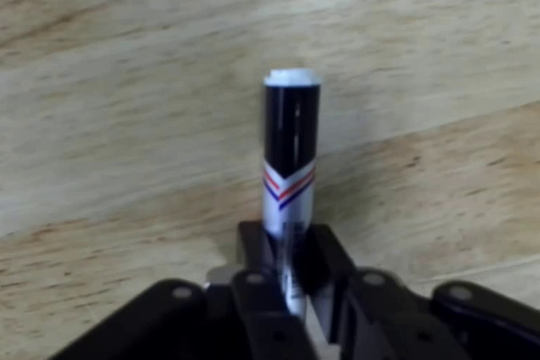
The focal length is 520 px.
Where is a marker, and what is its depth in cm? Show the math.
Pixel: (290, 83)
Opposite edges: (263, 192), (313, 193)
Size in pixels = sqrt((313 - 263)^2 + (193 - 192)^2) = 50 px
True size: about 1.5 cm
Depth = focal length * true size / size in pixels = 520 * 1.5 / 50 = 15.6 cm
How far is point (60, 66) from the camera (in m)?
0.16
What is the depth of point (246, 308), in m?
0.11
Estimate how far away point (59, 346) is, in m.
0.18
